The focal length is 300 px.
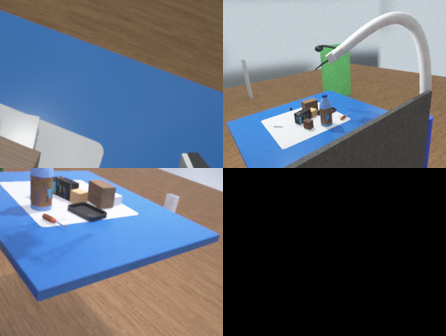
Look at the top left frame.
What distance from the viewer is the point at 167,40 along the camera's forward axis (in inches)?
64.78

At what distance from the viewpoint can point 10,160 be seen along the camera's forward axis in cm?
30.1

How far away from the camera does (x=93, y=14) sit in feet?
5.243

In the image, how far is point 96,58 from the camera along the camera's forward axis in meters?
0.487

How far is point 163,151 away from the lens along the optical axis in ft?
1.439
